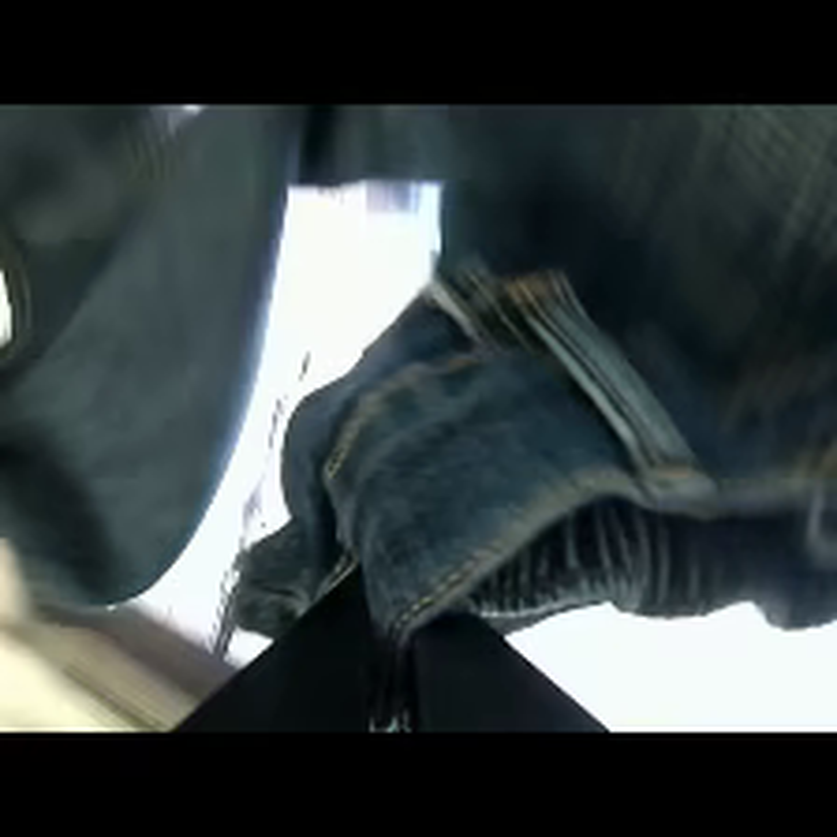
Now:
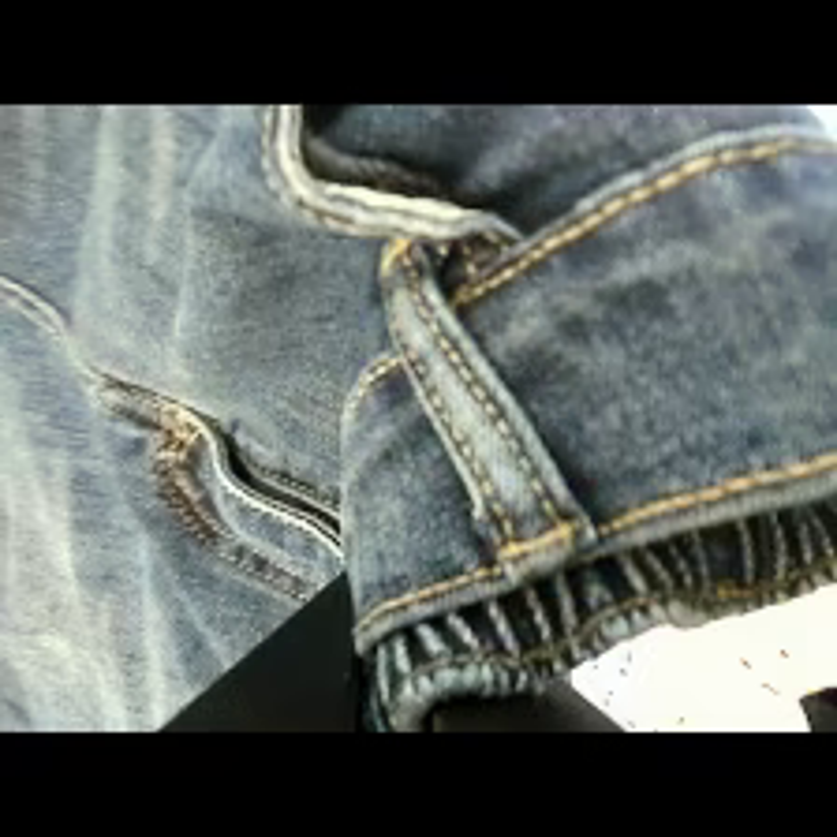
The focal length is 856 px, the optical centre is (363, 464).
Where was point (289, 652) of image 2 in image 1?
on the gripper
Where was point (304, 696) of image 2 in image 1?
on the gripper
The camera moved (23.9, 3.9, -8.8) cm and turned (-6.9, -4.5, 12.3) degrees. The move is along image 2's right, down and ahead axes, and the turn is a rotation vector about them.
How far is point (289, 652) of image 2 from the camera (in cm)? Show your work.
Match in image 1: it moves with the camera, so can't triangulate
Depth ≈ 12.4 cm
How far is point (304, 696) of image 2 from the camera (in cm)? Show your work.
Match in image 1: it moves with the camera, so can't triangulate
Depth ≈ 11.3 cm
